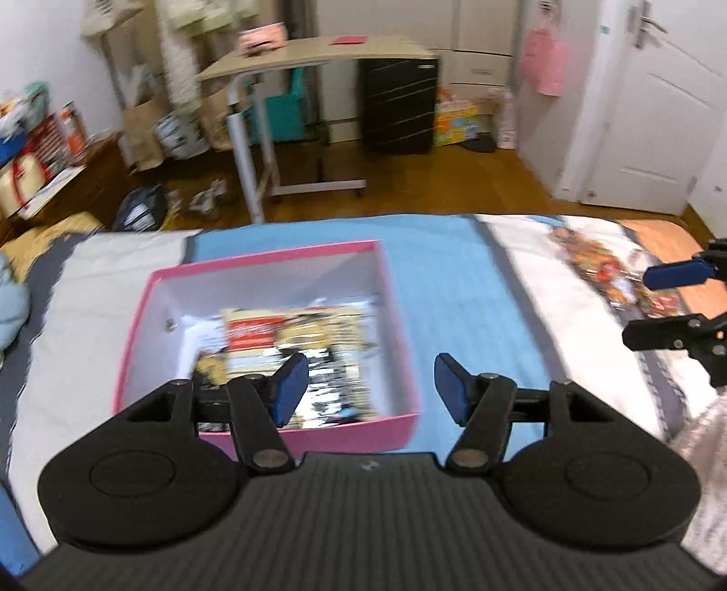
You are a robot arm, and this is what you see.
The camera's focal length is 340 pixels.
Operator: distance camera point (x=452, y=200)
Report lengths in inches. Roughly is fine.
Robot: 53 in
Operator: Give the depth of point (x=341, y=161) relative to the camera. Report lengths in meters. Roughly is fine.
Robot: 1.56 m
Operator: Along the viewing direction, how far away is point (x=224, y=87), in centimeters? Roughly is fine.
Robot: 115 cm
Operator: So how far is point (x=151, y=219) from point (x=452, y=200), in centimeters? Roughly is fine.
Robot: 113 cm
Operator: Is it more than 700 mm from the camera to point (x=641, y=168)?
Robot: yes
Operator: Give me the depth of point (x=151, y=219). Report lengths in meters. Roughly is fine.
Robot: 0.88 m
